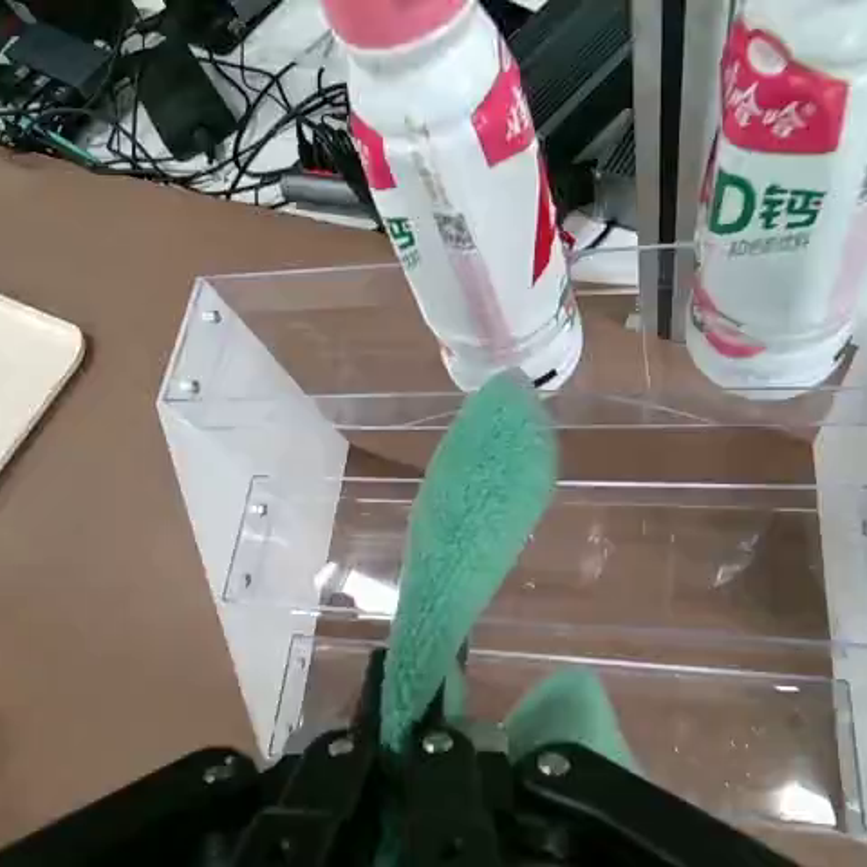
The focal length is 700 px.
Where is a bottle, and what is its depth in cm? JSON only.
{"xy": [441, 121], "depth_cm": 19.2}
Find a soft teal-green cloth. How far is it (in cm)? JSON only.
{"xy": [486, 492], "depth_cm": 14.9}
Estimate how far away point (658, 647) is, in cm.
43.9
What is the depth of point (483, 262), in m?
0.234
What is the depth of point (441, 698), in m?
0.127
